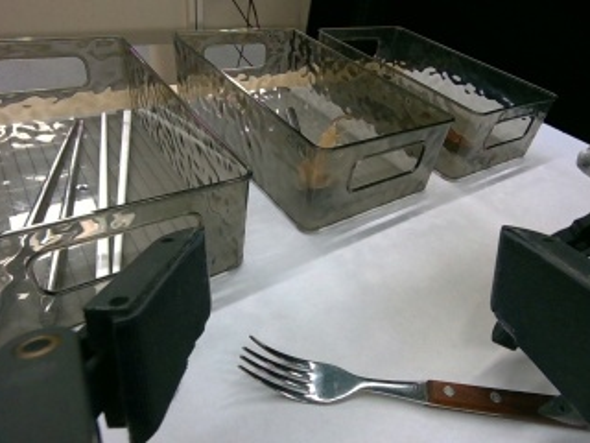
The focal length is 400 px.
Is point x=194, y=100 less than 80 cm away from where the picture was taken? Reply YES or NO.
YES
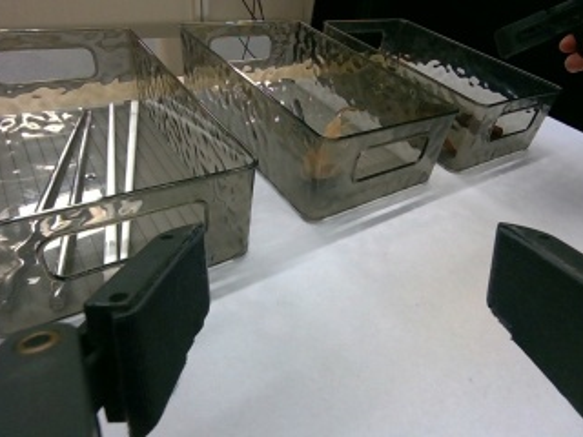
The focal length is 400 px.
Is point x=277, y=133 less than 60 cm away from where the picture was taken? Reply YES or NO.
YES
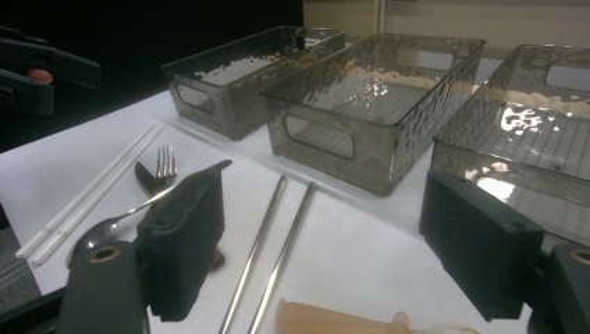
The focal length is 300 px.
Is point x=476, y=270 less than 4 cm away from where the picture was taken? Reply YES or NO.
NO
